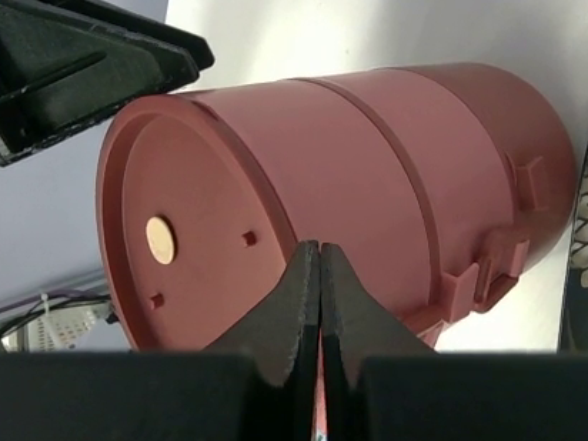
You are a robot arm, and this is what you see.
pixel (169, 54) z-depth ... 22.2 centimeters.
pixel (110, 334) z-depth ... 50.8 centimeters.
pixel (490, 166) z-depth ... 24.4 centimeters.
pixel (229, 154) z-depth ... 18.1 centimeters.
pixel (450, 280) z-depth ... 21.6 centimeters.
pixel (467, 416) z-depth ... 3.2 centimeters.
